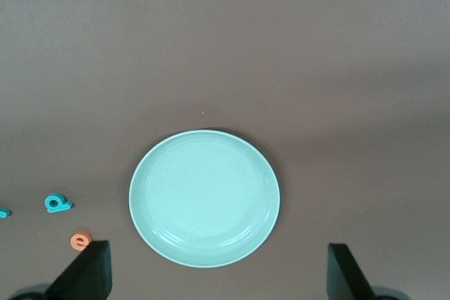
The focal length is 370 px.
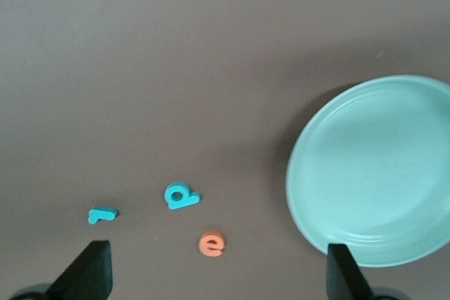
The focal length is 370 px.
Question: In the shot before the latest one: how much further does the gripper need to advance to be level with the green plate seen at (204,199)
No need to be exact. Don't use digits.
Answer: thirteen inches

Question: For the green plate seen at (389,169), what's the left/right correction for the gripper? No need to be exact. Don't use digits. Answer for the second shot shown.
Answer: six inches right

